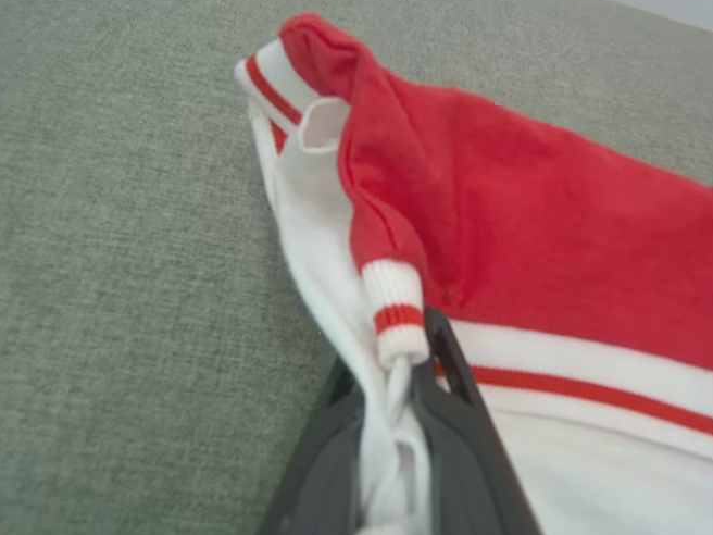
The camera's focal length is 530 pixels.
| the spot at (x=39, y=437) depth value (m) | 0.09 |
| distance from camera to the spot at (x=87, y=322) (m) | 0.11 |
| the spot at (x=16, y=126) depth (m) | 0.14 |
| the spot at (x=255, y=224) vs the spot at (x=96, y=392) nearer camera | spot at (x=96, y=392) |
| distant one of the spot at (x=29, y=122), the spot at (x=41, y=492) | spot at (x=29, y=122) |
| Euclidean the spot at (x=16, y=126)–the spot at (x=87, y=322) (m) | 0.06 |
